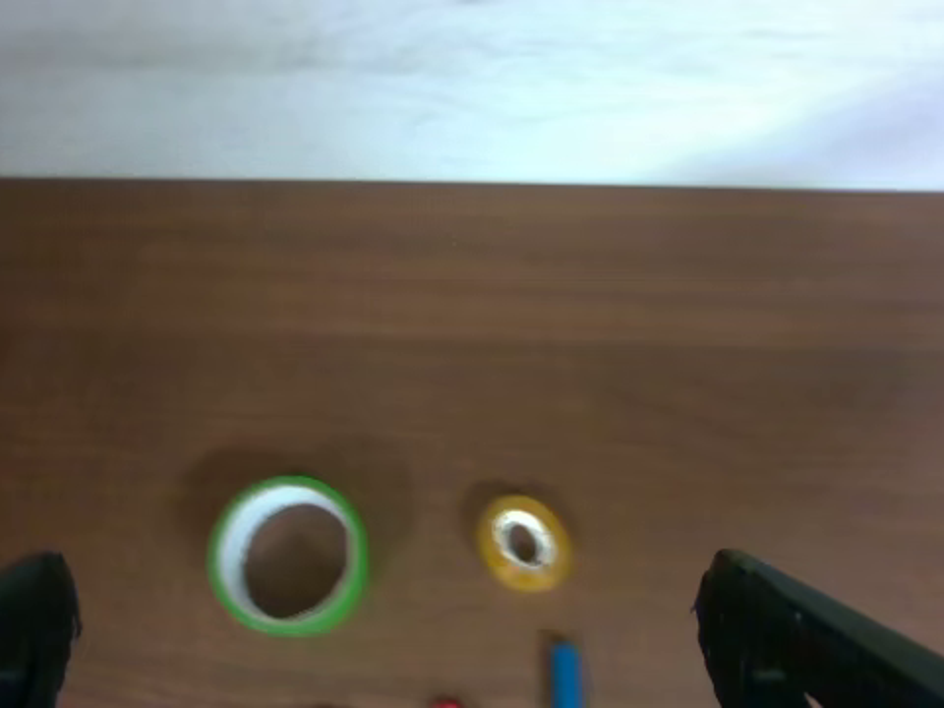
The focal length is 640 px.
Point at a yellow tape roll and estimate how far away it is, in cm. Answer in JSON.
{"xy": [531, 569], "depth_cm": 39.7}
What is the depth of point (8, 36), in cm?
44.4
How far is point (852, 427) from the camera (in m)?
0.444
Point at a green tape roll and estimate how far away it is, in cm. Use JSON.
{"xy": [286, 492], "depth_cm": 39.8}
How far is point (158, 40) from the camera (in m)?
0.441
